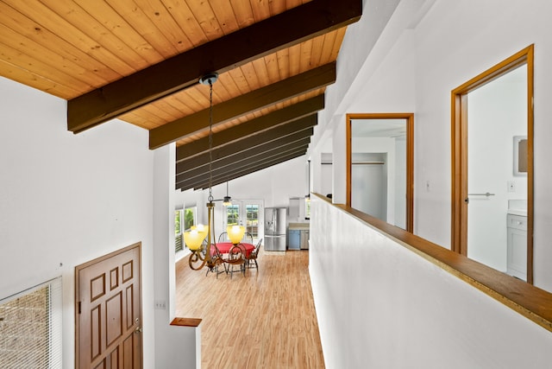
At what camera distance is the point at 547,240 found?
127 centimetres

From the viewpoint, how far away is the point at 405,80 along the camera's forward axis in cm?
303

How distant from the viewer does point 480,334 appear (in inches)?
23.6

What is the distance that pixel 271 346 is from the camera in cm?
441

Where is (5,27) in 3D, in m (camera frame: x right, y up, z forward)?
(-1.18, 0.68, 1.29)

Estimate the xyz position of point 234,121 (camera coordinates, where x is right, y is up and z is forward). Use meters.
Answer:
(-0.57, 0.86, 4.06)

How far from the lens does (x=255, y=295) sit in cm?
624

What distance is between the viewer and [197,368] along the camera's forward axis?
366 centimetres

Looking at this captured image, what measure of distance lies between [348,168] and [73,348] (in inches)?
115

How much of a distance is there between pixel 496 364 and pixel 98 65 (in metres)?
2.17

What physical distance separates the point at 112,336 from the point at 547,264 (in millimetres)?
3371

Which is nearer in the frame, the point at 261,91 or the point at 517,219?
the point at 517,219

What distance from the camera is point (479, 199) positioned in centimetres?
245

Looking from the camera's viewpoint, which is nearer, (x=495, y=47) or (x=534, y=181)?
(x=534, y=181)

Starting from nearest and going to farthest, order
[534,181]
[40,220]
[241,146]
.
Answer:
[534,181] → [40,220] → [241,146]

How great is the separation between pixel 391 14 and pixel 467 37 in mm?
1277

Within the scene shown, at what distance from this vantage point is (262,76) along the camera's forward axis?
2.70m

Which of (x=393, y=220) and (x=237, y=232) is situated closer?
(x=237, y=232)

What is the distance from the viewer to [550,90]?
1.23 metres

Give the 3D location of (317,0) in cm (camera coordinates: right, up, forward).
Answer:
(24, 104, 167)

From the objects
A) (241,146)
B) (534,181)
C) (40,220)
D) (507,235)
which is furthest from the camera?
(241,146)

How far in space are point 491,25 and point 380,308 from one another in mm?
1733

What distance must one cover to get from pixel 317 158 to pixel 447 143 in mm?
4089
